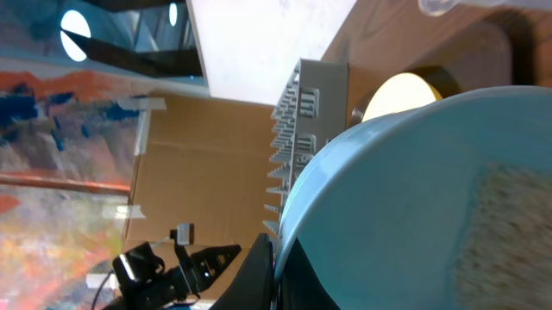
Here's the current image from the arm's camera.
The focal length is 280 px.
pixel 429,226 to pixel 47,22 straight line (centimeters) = 155.2
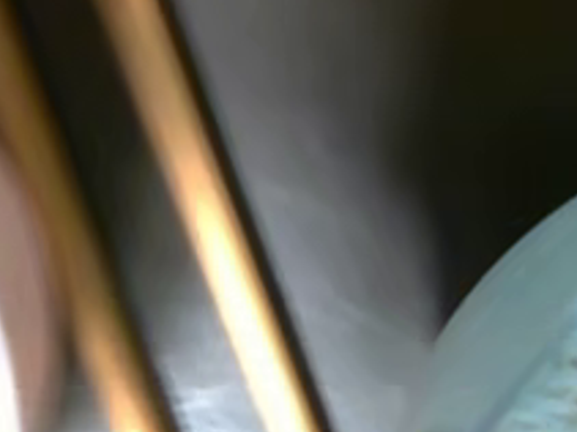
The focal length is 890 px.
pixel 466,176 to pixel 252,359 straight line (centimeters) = 4.5
